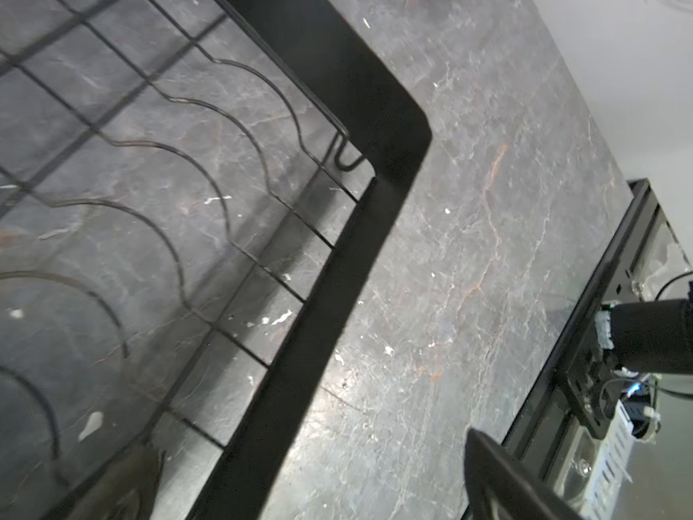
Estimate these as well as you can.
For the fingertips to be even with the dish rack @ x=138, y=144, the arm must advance 11.3 cm.
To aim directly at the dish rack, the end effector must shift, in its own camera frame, up.
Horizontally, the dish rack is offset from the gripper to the left.
